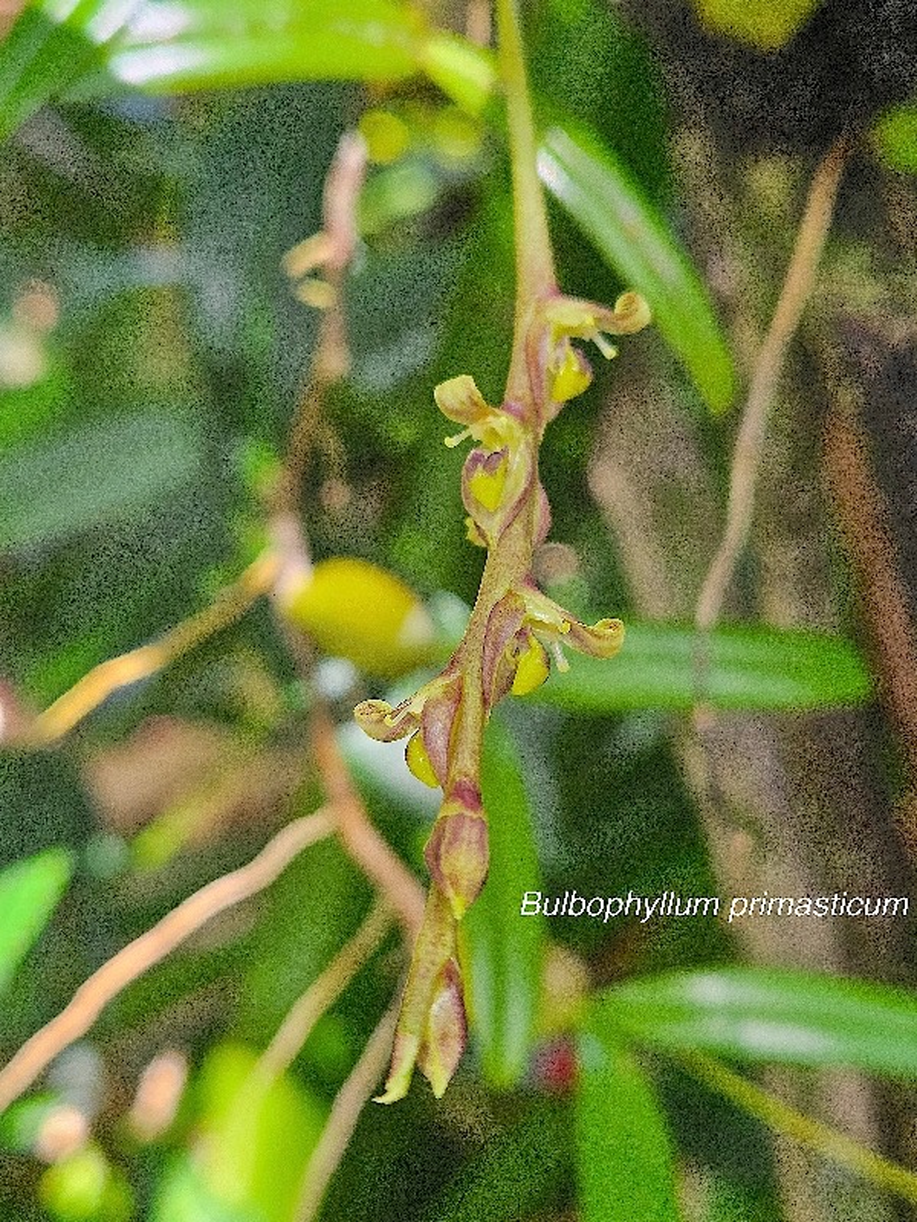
distance camera the drooping flower at (491,666)
[centimetres] Just the number.
=> 12.4
How much distance separates the camera from the spot at (742,81) (centimetres)? Just the number.
=> 15.5
Which has more distance from the camera: the twig at (767,381) or the flower bud at (443,1030)?
=> twig
